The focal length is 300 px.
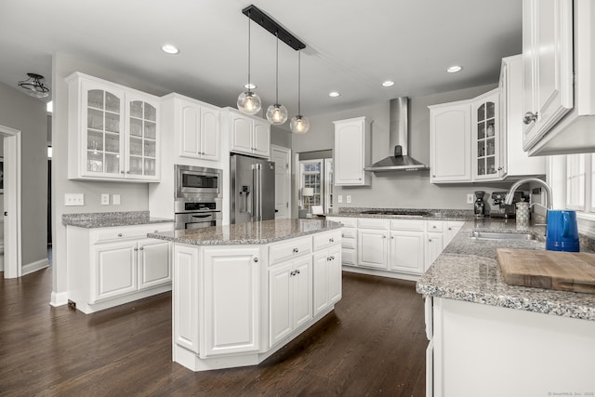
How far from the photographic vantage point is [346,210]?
505 cm

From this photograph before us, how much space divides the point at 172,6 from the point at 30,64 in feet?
7.09

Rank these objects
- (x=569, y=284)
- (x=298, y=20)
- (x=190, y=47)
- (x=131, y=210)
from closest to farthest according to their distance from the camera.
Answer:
(x=569, y=284) → (x=298, y=20) → (x=190, y=47) → (x=131, y=210)

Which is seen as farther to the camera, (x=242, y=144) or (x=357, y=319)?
(x=242, y=144)

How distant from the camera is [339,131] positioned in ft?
15.5

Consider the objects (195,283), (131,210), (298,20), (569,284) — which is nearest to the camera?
(569,284)

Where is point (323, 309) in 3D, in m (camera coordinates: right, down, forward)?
(0.23, 0.95, 2.62)

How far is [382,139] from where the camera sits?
4.74 meters

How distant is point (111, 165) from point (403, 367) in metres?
3.31

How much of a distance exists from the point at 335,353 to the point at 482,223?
77.3 inches

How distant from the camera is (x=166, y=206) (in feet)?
11.8

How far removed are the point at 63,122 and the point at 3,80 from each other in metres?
1.59

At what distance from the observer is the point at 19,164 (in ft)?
13.1

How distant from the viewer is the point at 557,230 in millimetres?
1303

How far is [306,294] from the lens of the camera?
2.36m

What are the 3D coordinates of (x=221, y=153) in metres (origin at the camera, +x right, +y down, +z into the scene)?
(-1.02, -0.60, 4.08)

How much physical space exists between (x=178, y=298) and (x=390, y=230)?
2.81 meters

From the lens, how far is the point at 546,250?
1293 mm

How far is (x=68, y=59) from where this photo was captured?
10.1ft

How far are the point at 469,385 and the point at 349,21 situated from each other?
8.55ft

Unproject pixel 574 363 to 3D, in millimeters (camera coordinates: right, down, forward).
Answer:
(689, 410, 756)

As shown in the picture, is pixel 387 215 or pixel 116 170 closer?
pixel 116 170
